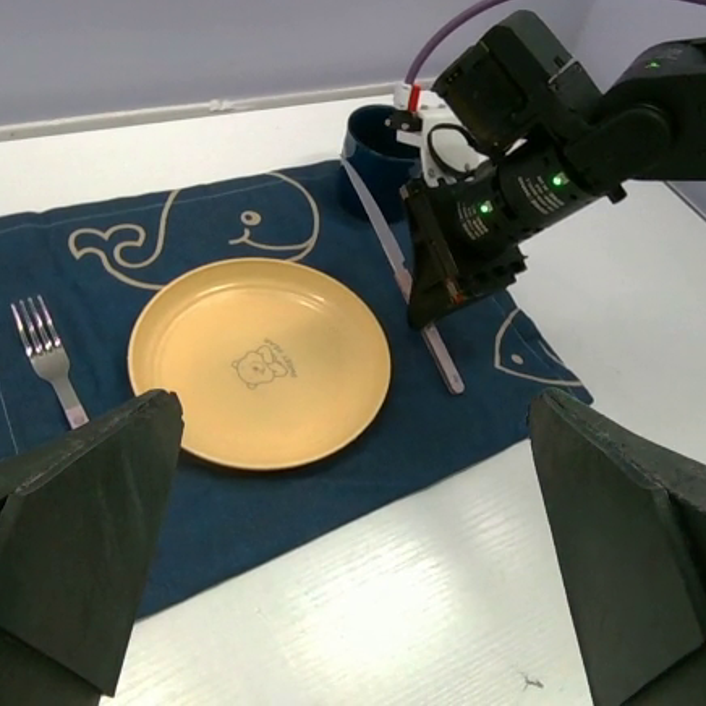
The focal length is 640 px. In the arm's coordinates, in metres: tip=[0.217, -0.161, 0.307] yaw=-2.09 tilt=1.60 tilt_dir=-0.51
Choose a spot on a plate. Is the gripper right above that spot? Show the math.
Plate: at (272, 357)
Spot straight below the gripper: (271, 676)
Gap right in the image: about -0.024 m
Gap up in the image: about 0.228 m
Image right, in the arm's axes = (cos(yaw), sin(yaw)) = (cos(-2.09), sin(-2.09)) = (-0.496, -0.868)
Image up, in the arm's axes = (-sin(yaw), cos(yaw)) = (0.868, -0.496)
Move = gap right * image right + gap up * image up = -0.024 * (-0.496, -0.868) + 0.228 * (0.868, -0.496) = (0.210, -0.092) m
Goal = tip + move = (0.217, -0.161) + (0.210, -0.092) = (0.427, -0.253) m
Length of the move = sqrt(0.210^2 + (-0.092)^2) = 0.229 m
Lined up (within 0.02 m)? 0.229 >= 0.02, so no
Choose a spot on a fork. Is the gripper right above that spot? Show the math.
Fork: at (42, 345)
Spot straight below the gripper: (271, 676)
Gap right in the image: about -0.194 m
Gap up in the image: about 0.211 m
Image right, in the arm's axes = (cos(yaw), sin(yaw)) = (cos(-2.09), sin(-2.09)) = (-0.496, -0.868)
Image up, in the arm's axes = (-sin(yaw), cos(yaw)) = (0.868, -0.496)
Move = gap right * image right + gap up * image up = -0.194 * (-0.496, -0.868) + 0.211 * (0.868, -0.496) = (0.279, 0.064) m
Goal = tip + move = (0.217, -0.161) + (0.279, 0.064) = (0.496, -0.097) m
Length of the move = sqrt(0.279^2 + 0.064^2) = 0.286 m
Lined up (within 0.02 m)? 0.286 >= 0.02, so no
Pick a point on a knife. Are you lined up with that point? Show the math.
Knife: at (381, 227)
Spot straight below the gripper: (271, 676)
Gap right in the image: about 0.055 m
Gap up in the image: about 0.349 m
Image right, in the arm's axes = (cos(yaw), sin(yaw)) = (cos(-2.09), sin(-2.09)) = (-0.496, -0.868)
Image up, in the arm's axes = (-sin(yaw), cos(yaw)) = (0.868, -0.496)
Move = gap right * image right + gap up * image up = 0.055 * (-0.496, -0.868) + 0.349 * (0.868, -0.496) = (0.276, -0.221) m
Goal = tip + move = (0.217, -0.161) + (0.276, -0.221) = (0.493, -0.382) m
Length of the move = sqrt(0.276^2 + (-0.221)^2) = 0.354 m
Lined up (within 0.02 m)? 0.354 >= 0.02, so no
